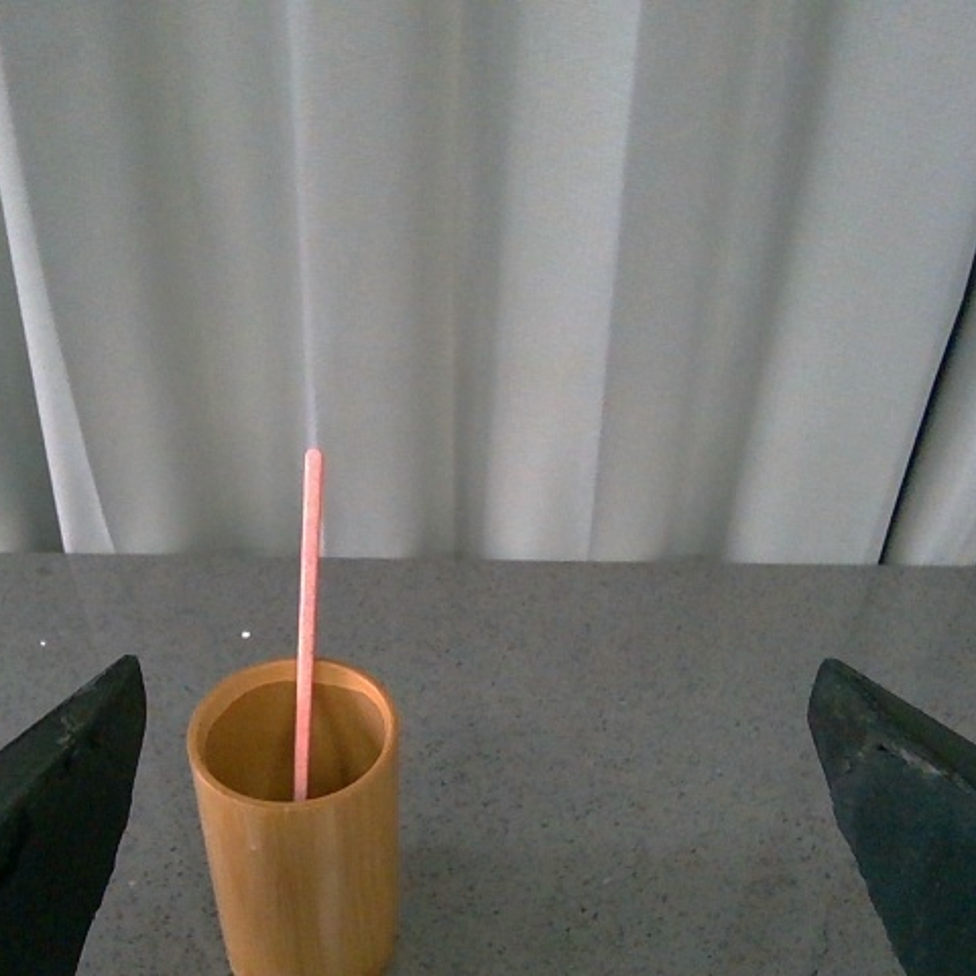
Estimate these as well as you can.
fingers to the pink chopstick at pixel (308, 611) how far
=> approx 24.3 cm
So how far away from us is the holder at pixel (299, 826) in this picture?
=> The depth is 28.4 cm.
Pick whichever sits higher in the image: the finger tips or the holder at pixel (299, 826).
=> In the image, the finger tips appear higher than the holder at pixel (299, 826).
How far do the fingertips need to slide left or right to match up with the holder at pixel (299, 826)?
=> About 4.2 cm to the left.
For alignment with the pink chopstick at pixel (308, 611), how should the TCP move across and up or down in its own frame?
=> You'd move 4.5 cm to the left and 14.0 cm down.
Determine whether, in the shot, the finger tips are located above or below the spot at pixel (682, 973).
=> The finger tips appear above the spot at pixel (682, 973) in the shot.
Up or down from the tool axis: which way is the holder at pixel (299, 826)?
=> In gripper coordinates, the vertical direction toward the holder at pixel (299, 826) is down.
